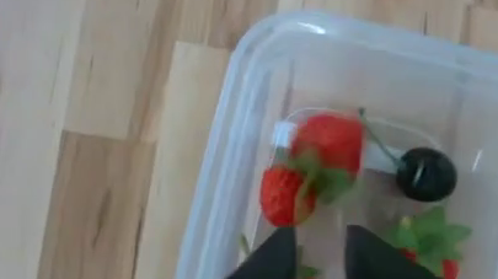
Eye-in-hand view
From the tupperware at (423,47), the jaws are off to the left as seen in the photo.
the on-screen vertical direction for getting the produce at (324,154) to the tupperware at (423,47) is up
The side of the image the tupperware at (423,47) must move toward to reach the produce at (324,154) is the left.
